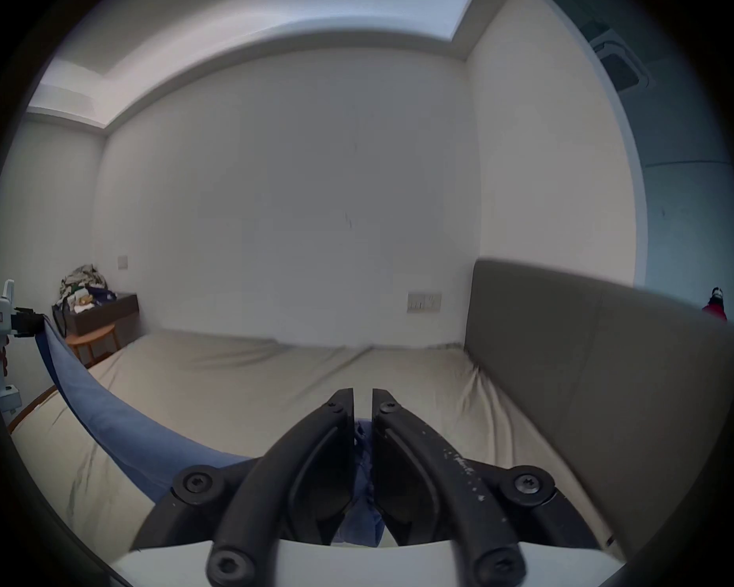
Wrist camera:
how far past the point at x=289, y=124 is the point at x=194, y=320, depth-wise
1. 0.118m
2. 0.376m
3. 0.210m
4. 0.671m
3.

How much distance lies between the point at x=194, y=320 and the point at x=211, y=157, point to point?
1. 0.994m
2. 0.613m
1.

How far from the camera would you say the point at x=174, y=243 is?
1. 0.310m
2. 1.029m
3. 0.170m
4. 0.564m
2.

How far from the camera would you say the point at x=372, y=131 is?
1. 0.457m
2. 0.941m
2.

